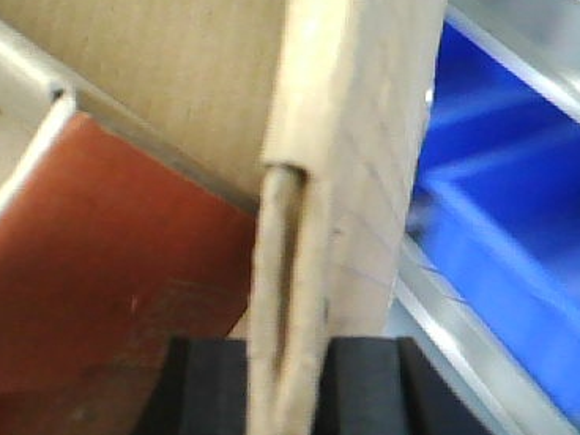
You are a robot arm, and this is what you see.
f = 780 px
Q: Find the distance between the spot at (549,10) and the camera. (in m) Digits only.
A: 0.677
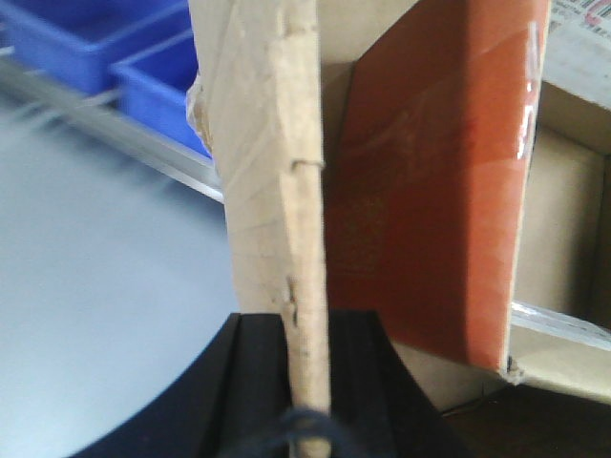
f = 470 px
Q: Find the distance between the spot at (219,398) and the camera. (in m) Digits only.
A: 0.077
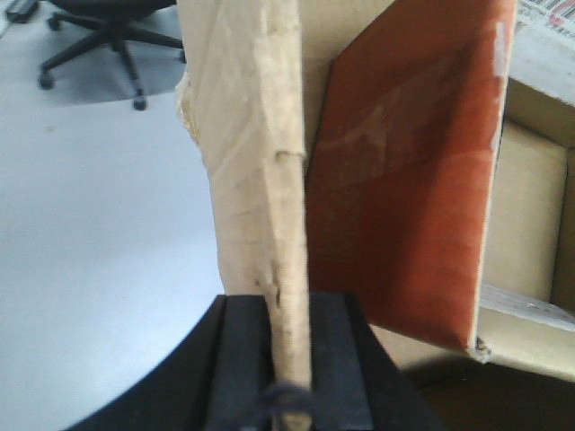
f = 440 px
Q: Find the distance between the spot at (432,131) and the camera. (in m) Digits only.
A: 0.205
